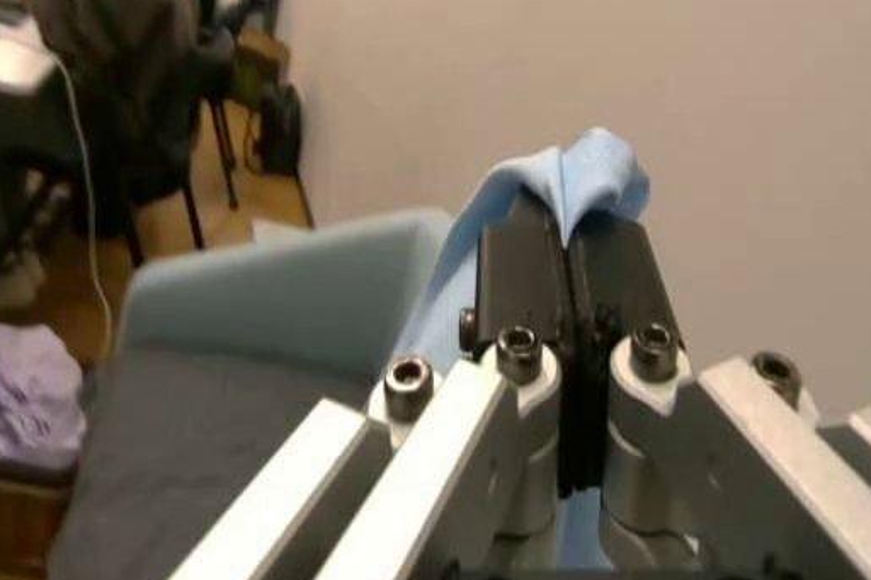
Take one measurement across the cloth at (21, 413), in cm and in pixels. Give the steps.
Physical size: about 25.2 cm
Edge pixels: (21, 329), (21, 461)
Size in the image = 461 - 329 = 132 px
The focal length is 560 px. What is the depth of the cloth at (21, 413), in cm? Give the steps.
Distance = focal length * physical size / size in the image = 560 * 25.2 / 132 = 106.9 cm
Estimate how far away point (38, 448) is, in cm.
99.0
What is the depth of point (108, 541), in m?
0.777
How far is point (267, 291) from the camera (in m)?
1.255
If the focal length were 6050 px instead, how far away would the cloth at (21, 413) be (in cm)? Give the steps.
Distance = focal length * physical size / size in the image = 6050 * 25.2 / 132 = 1155.0 cm
